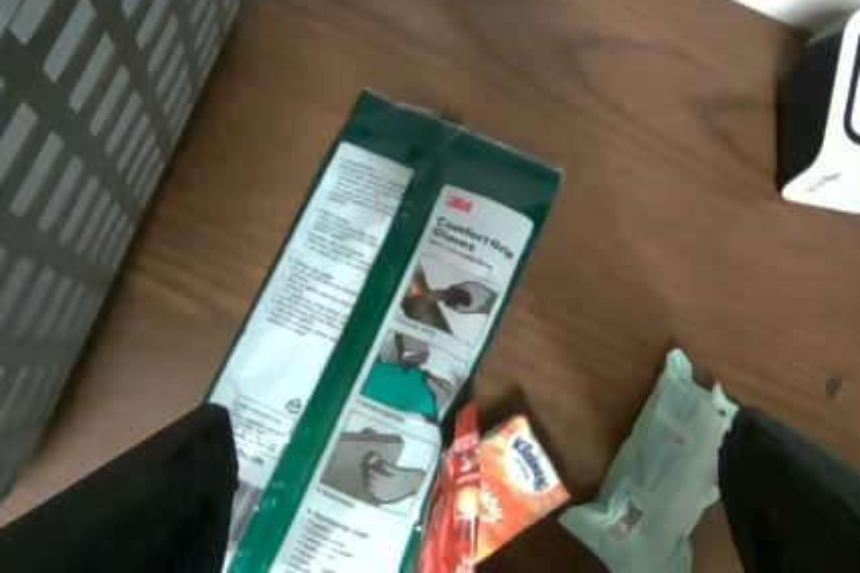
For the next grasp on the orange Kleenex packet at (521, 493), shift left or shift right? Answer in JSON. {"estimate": "right"}
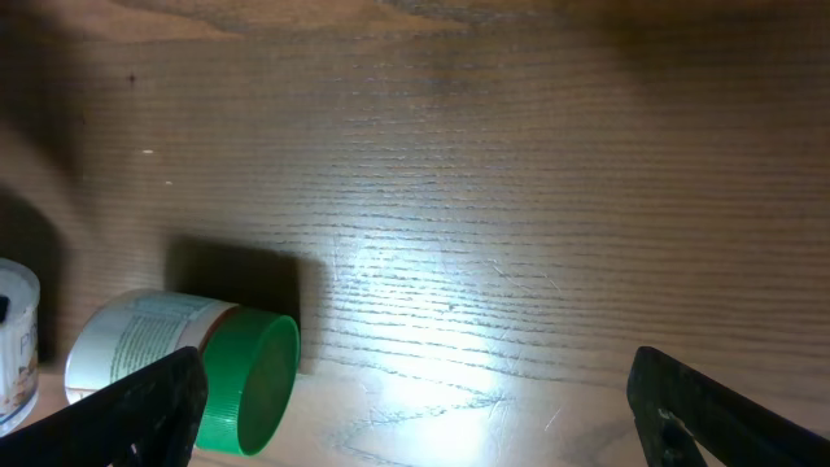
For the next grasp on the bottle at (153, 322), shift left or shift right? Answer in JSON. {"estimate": "left"}
